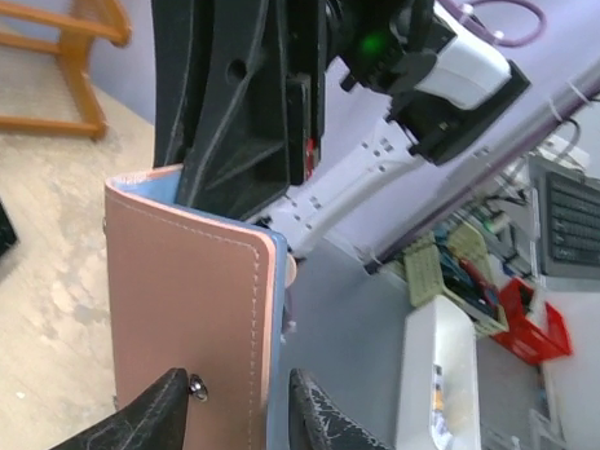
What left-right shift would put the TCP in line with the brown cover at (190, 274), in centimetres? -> 1.4 cm to the left.
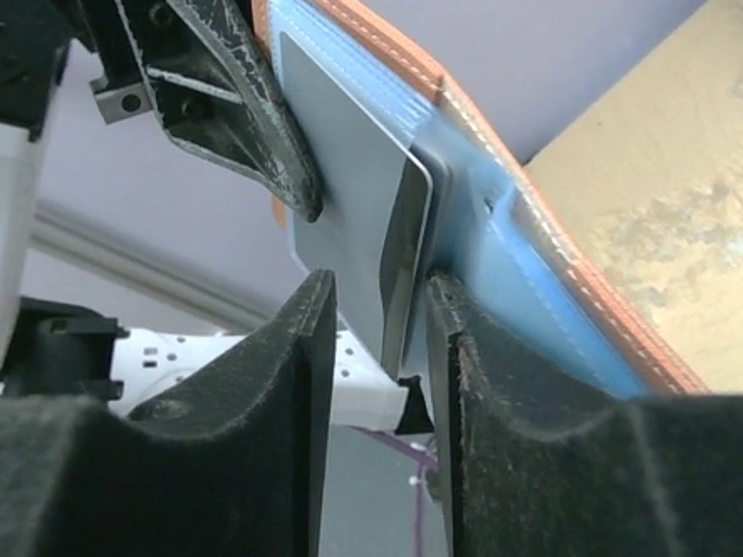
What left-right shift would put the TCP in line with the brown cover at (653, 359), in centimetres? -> 4.4 cm to the right.
